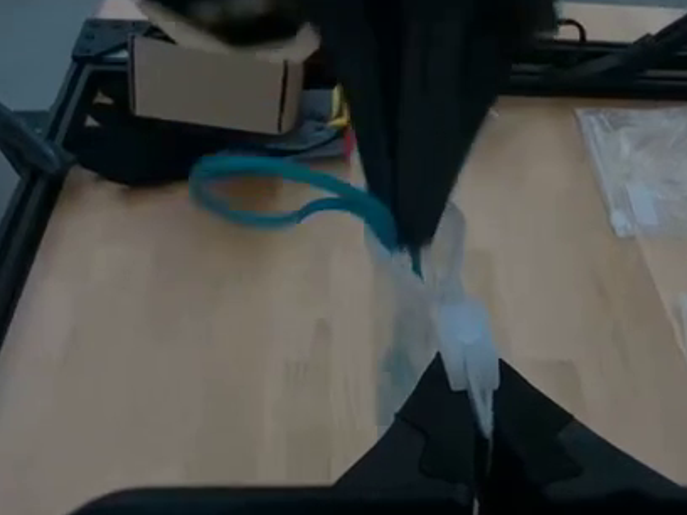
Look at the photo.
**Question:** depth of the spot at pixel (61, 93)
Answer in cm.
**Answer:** Its depth is about 51.6 centimetres.

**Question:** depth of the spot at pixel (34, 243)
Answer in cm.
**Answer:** Its depth is about 43.4 centimetres.

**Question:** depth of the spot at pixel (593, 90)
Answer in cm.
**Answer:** Its depth is about 53.6 centimetres.

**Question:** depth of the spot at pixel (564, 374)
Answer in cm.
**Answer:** Its depth is about 36.2 centimetres.

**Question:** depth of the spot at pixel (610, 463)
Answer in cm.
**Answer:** Its depth is about 5.8 centimetres.

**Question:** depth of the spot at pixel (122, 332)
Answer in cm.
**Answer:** Its depth is about 39.0 centimetres.

